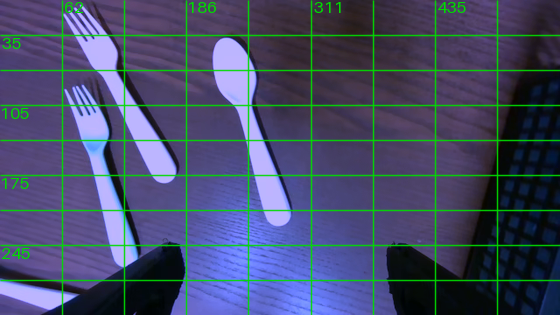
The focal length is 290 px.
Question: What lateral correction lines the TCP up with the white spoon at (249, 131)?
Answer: left 0.027 meters

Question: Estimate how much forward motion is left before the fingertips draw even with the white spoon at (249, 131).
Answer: 0.154 meters

